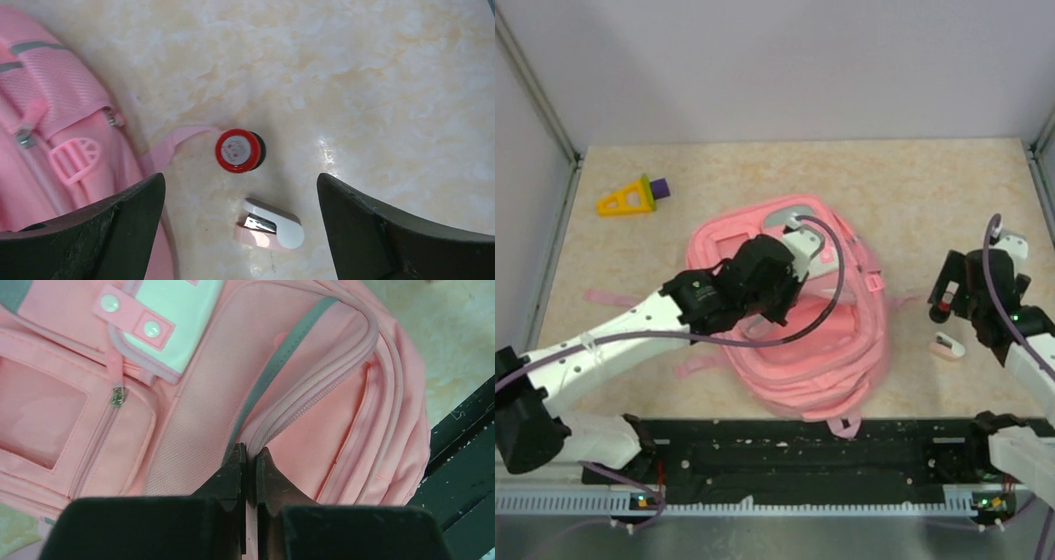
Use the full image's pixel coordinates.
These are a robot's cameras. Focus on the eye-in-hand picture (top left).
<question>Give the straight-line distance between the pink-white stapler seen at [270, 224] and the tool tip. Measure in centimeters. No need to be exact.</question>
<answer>11 cm.</answer>
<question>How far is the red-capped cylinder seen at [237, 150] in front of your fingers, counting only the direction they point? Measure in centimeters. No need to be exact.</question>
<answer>4 cm.</answer>
